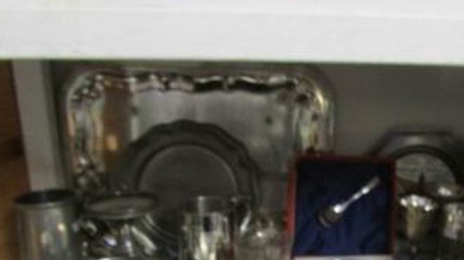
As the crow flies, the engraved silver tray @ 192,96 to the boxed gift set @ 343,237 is 31.0 centimeters.
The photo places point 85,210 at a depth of 87.1 centimeters.
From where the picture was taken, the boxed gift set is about 88.9 centimeters away.
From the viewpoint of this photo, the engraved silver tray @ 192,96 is 94.6 centimeters away.
